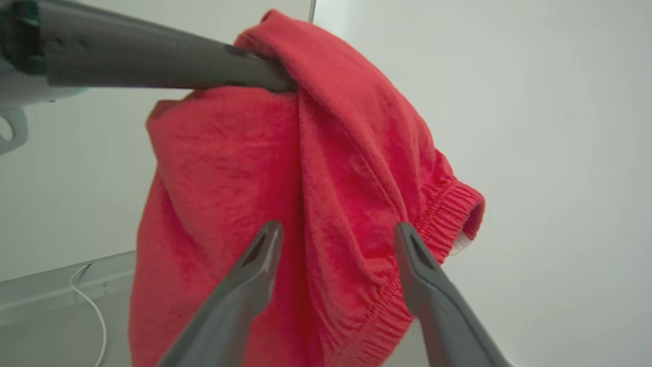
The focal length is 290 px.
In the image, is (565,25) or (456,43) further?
(456,43)

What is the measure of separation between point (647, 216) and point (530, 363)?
0.406m

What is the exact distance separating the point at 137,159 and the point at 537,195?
2.827 feet

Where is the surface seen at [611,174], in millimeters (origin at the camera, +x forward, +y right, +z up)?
(467, 512, 19)

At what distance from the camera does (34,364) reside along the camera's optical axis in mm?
412

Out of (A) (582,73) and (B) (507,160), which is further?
(B) (507,160)

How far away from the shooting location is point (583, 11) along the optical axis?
0.483 metres

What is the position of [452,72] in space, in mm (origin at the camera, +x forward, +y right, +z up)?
(685, 300, 264)

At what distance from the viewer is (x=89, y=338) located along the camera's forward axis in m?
0.477

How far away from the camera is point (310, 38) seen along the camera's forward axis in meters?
0.113

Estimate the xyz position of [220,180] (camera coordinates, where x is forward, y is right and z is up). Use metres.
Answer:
(0.103, -0.037, 0.001)

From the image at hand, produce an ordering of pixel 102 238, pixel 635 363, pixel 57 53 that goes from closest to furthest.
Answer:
1. pixel 57 53
2. pixel 635 363
3. pixel 102 238

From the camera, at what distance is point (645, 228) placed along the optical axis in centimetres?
43.1

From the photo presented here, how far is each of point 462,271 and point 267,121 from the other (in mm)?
752

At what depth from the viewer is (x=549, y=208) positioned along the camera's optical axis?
547 mm

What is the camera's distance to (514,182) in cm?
59.6

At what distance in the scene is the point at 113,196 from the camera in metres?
0.636

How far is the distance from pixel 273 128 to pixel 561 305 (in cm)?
72.5

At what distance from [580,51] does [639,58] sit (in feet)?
0.295

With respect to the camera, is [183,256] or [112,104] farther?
[112,104]

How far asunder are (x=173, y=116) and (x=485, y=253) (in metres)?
0.734

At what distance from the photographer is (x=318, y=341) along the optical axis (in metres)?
0.119

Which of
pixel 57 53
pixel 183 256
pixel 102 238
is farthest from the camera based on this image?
pixel 102 238
